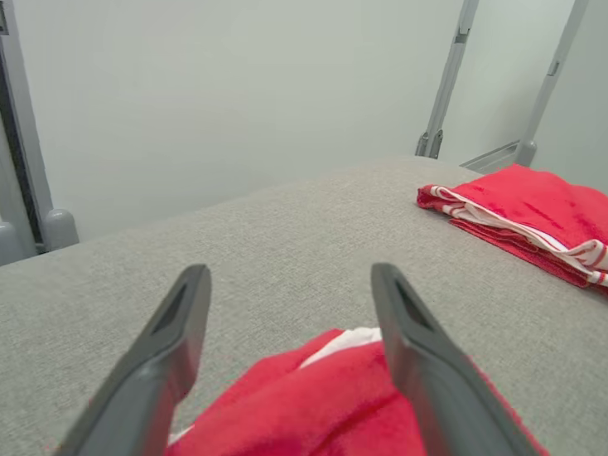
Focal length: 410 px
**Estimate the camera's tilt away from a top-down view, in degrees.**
57

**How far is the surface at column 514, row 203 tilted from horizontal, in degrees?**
15

